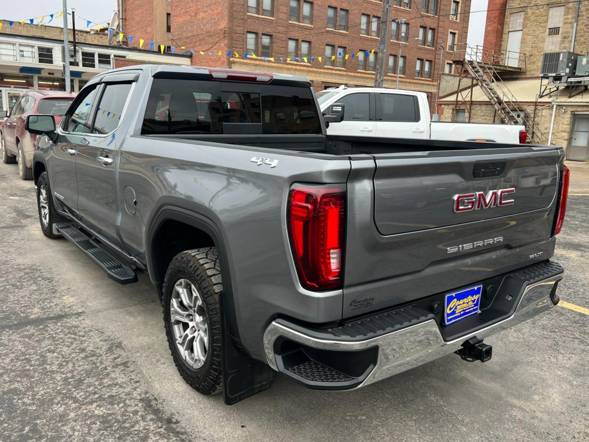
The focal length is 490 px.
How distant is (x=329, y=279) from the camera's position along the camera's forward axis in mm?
2106

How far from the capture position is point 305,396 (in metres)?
3.02

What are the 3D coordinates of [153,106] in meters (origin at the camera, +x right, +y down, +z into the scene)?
(-1.05, -0.86, 3.64)

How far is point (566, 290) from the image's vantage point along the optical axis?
497cm

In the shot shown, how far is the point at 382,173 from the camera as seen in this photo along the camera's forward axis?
2.12 metres

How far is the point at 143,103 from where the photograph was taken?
3.60 metres

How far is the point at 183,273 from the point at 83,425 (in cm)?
95

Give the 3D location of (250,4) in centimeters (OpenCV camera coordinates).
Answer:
(-334, -1625, 3655)

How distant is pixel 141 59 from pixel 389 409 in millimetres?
39354

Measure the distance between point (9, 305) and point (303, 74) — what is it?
125 ft

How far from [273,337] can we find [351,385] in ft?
1.32

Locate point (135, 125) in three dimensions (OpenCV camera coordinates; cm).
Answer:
(-117, -70, 359)

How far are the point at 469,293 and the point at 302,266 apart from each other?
3.66ft

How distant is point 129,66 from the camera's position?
4.05 meters

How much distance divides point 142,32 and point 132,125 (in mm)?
50631

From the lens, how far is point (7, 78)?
34.1 meters

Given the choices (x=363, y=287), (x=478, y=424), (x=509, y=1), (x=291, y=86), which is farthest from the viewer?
(x=509, y=1)

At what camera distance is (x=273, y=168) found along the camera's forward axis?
2219 millimetres

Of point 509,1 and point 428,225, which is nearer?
point 428,225

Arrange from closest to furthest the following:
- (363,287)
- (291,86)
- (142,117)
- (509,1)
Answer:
(363,287), (142,117), (291,86), (509,1)

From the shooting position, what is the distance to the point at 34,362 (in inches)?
129

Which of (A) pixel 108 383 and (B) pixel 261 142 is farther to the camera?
(B) pixel 261 142
